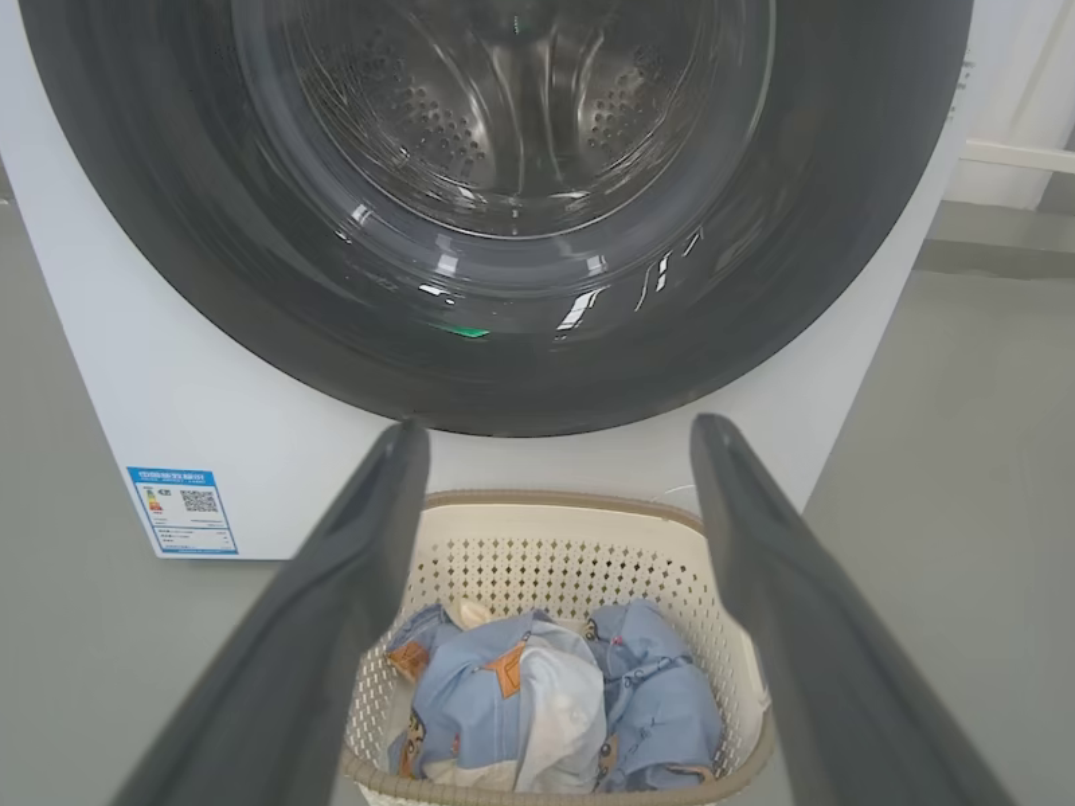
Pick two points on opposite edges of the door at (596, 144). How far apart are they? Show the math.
True span ~ 47.4 cm
Endpoints: (70, 144), (935, 144)
Apparent span = 935 - 70 = 865 px
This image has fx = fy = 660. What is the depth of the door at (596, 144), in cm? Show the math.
Depth = focal length * true span / apparent span = 660 * 47.4 / 865 = 36.2 cm
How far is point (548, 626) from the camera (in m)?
0.483
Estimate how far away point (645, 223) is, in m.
0.456
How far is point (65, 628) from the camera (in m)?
0.528
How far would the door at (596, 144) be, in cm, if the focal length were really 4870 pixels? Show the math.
Depth = focal length * true span / apparent span = 4870 * 47.4 / 865 = 266.9 cm
